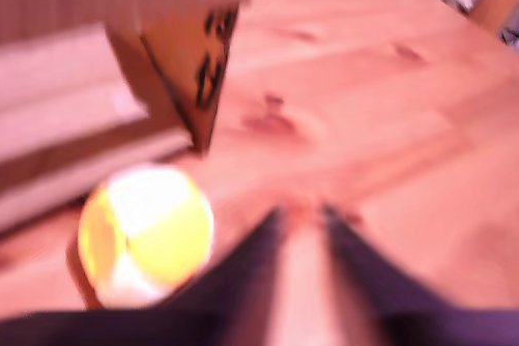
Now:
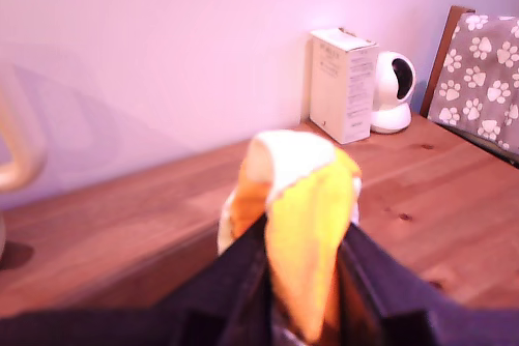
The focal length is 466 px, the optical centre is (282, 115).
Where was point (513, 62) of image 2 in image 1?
out of view
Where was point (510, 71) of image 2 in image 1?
out of view
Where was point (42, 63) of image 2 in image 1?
out of view
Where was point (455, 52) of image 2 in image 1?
out of view
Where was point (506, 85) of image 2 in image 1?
out of view
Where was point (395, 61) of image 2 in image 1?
out of view
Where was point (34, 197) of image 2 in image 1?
out of view
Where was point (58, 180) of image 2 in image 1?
out of view
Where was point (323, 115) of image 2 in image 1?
out of view
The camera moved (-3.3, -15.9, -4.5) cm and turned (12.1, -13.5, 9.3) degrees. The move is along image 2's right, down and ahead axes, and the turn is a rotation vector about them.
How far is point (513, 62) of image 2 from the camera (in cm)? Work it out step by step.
In image 1: out of view, so can't triangulate
Depth ~ 65.0 cm
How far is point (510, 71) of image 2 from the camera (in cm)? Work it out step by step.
In image 1: out of view, so can't triangulate
Depth ~ 65.4 cm
